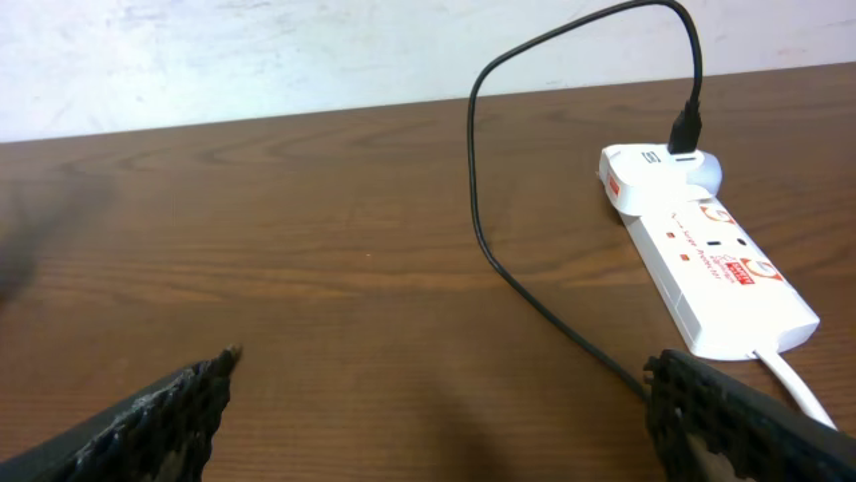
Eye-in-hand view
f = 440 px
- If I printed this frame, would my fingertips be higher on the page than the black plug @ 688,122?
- No
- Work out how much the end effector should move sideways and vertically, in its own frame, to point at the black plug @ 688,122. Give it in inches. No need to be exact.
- 7 in to the right / 1 in up
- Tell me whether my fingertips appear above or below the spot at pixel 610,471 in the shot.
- Above
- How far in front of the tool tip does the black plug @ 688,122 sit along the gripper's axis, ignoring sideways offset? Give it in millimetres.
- Roughly 222 mm
